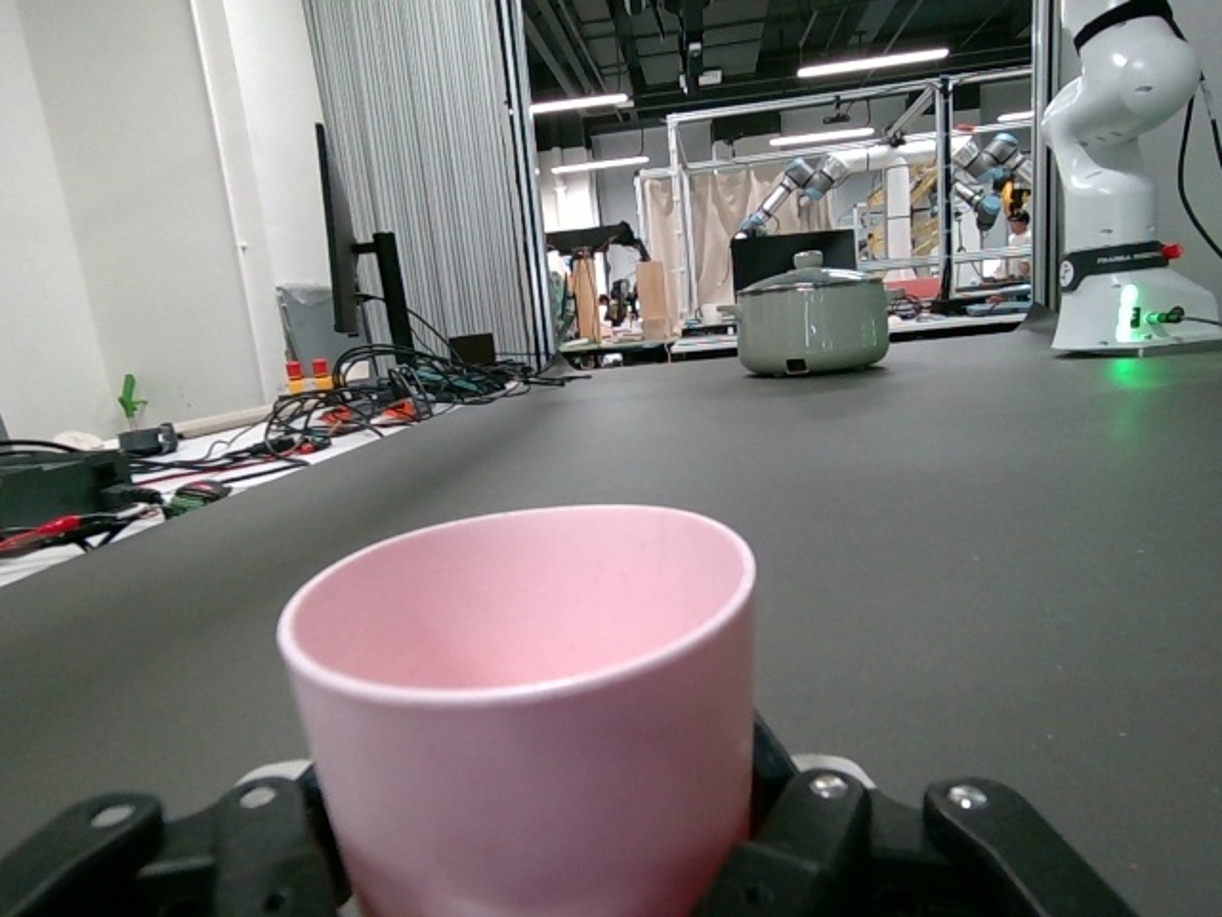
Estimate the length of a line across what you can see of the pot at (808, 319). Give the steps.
Actual size ~ 23.4 cm
Opposite edges: (738, 318), (887, 306)
Apparent size = sqrt((887 - 738)**2 + (318 - 306)**2) = 149 px
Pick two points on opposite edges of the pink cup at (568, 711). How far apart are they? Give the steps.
Actual size ~ 6.2 cm
Opposite edges: (300, 711), (751, 711)
Apparent size = 751 - 300 = 451 px
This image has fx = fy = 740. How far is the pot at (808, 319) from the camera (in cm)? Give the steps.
Depth = focal length * actual size / apparent size = 740 * 23.4 / 149 = 116.2 cm
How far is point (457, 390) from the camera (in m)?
1.42
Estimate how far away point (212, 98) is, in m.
2.45
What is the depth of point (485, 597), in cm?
15.2
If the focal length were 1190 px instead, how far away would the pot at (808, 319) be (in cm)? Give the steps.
Depth = focal length * actual size / apparent size = 1190 * 23.4 / 149 = 186.9 cm
